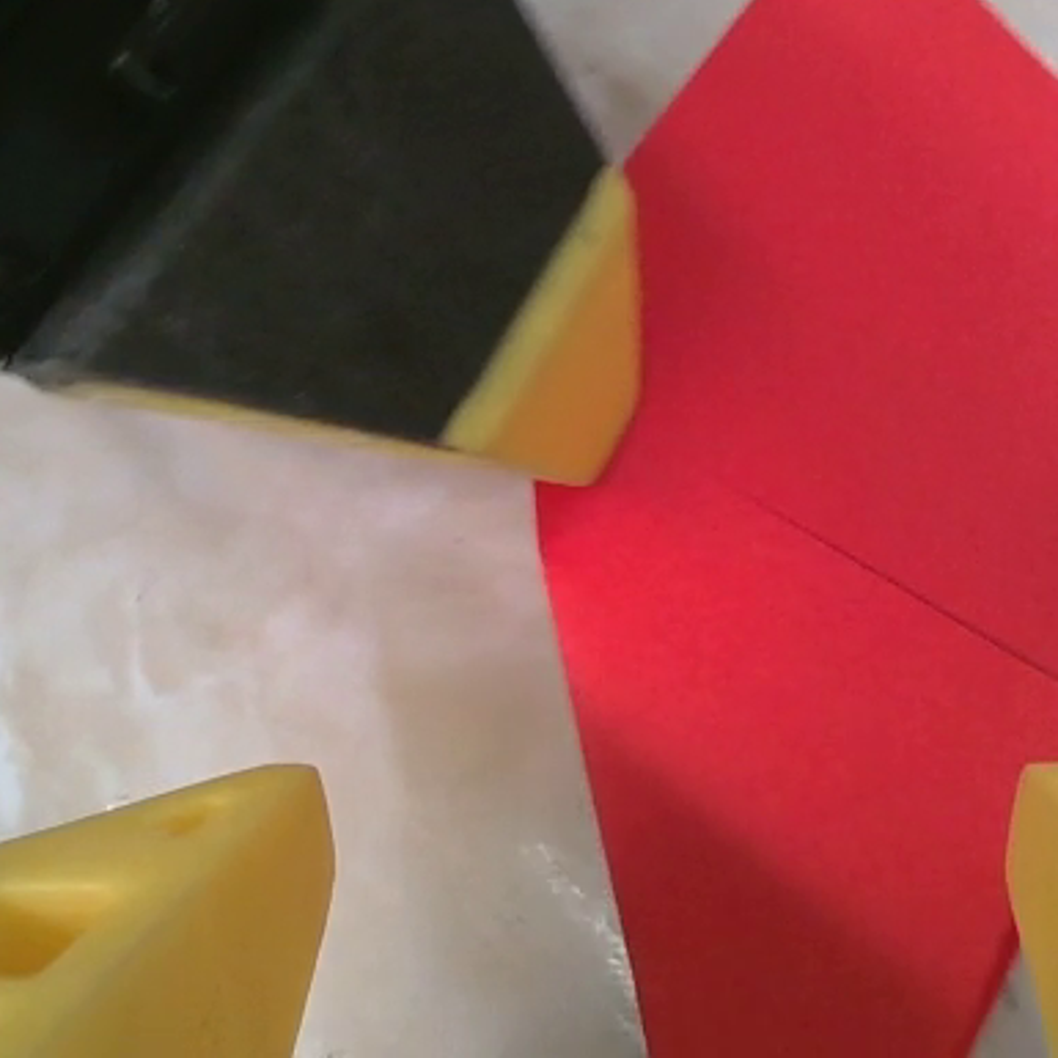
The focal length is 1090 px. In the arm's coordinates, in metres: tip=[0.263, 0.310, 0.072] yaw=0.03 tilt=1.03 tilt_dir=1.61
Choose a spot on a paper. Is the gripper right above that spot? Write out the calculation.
Paper: at (888, 430)
Spot straight below the gripper: (678, 915)
Gap right in the picture ≈ 0.034 m
Gap up in the picture ≈ 0.069 m
Picture right, in the arm's axes = (cos(yaw), sin(yaw)) = (cos(0.03), sin(0.03)) = (1.000, 0.030)
Picture up, in the arm's axes = (-sin(yaw), cos(yaw)) = (-0.030, 1.000)
Move = gap right × picture right + gap up × picture up = 0.034 × (1.000, 0.030) + 0.069 × (-0.030, 1.000) = (0.032, 0.070) m
New position = tip + move = (0.263, 0.310) + (0.032, 0.070) = (0.295, 0.380) m
Length of the move = √(0.032² + 0.070²) = 0.077 m
Lined up (within 0.02 m)? 0.077 ≥ 0.02, so no
